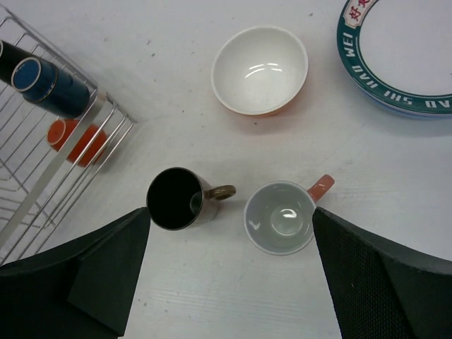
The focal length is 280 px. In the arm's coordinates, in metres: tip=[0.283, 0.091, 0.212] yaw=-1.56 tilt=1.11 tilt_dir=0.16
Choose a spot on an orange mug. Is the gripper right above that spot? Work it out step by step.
Orange mug: pixel (60, 130)
Where the gripper would land: (279, 222)
Gap right in the picture: about -0.268 m
Gap up in the picture: about 0.118 m
Picture right, in the arm's axes = (cos(yaw), sin(yaw)) = (cos(-1.56), sin(-1.56)) = (0.011, -1.000)
Picture up, in the arm's axes = (-sin(yaw), cos(yaw)) = (1.000, 0.011)
Move = gap right * picture right + gap up * picture up = -0.268 * (0.011, -1.000) + 0.118 * (1.000, 0.011) = (0.115, 0.269) m
Goal = tip + move = (0.283, 0.091) + (0.115, 0.269) = (0.398, 0.360) m
Length of the move = sqrt(0.115^2 + 0.269^2) = 0.293 m
Lined up (within 0.02 m)? 0.293 >= 0.02, so no
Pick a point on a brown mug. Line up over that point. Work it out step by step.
Brown mug: pixel (181, 200)
Where the gripper would land: (279, 222)
Gap right in the picture: about -0.118 m
Gap up in the picture: about 0.027 m
Picture right, in the arm's axes = (cos(yaw), sin(yaw)) = (cos(-1.56), sin(-1.56)) = (0.011, -1.000)
Picture up, in the arm's axes = (-sin(yaw), cos(yaw)) = (1.000, 0.011)
Move = gap right * picture right + gap up * picture up = -0.118 * (0.011, -1.000) + 0.027 * (1.000, 0.011) = (0.026, 0.118) m
Goal = tip + move = (0.283, 0.091) + (0.026, 0.118) = (0.309, 0.209) m
Length of the move = sqrt(0.026^2 + 0.118^2) = 0.121 m
Already lined up (within 0.02 m)? 0.121 >= 0.02, so no
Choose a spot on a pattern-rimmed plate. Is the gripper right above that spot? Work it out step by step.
Pattern-rimmed plate: pixel (394, 44)
Where the gripper would land: (279, 222)
Gap right in the picture: about 0.143 m
Gap up in the picture: about 0.201 m
Picture right, in the arm's axes = (cos(yaw), sin(yaw)) = (cos(-1.56), sin(-1.56)) = (0.011, -1.000)
Picture up, in the arm's axes = (-sin(yaw), cos(yaw)) = (1.000, 0.011)
Move = gap right * picture right + gap up * picture up = 0.143 * (0.011, -1.000) + 0.201 * (1.000, 0.011) = (0.203, -0.141) m
Goal = tip + move = (0.283, 0.091) + (0.203, -0.141) = (0.486, -0.050) m
Length of the move = sqrt(0.203^2 + (-0.141)^2) = 0.247 m
Lined up (within 0.02 m)? 0.247 >= 0.02, so no
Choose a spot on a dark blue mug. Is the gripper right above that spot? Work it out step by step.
Dark blue mug: pixel (44, 85)
Where the gripper would land: (279, 222)
Gap right in the picture: about -0.289 m
Gap up in the picture: about 0.178 m
Picture right, in the arm's axes = (cos(yaw), sin(yaw)) = (cos(-1.56), sin(-1.56)) = (0.011, -1.000)
Picture up, in the arm's axes = (-sin(yaw), cos(yaw)) = (1.000, 0.011)
Move = gap right * picture right + gap up * picture up = -0.289 * (0.011, -1.000) + 0.178 * (1.000, 0.011) = (0.175, 0.291) m
Goal = tip + move = (0.283, 0.091) + (0.175, 0.291) = (0.458, 0.382) m
Length of the move = sqrt(0.175^2 + 0.291^2) = 0.340 m
Lined up (within 0.02 m)? 0.340 >= 0.02, so no
